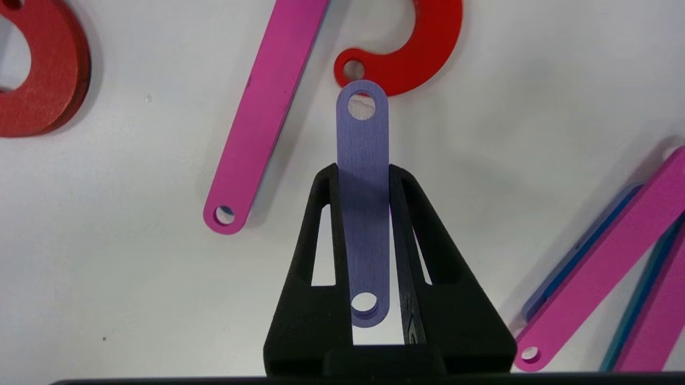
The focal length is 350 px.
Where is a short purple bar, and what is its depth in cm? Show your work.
Pixel: (363, 213)
Endpoints: (361, 79), (364, 328)
Size in pixels = sqrt((364 - 361)^2 + (328 - 79)^2) = 249 px
Actual size ≈ 8.9 cm
Distance from the camera = focal length * actual size / size in pixels = 350 * 8.9 / 249 = 12.5 cm
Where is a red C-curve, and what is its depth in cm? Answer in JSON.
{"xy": [415, 53], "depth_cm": 14.7}
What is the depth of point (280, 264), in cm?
17.2
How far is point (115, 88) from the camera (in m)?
0.157
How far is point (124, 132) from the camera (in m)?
0.161
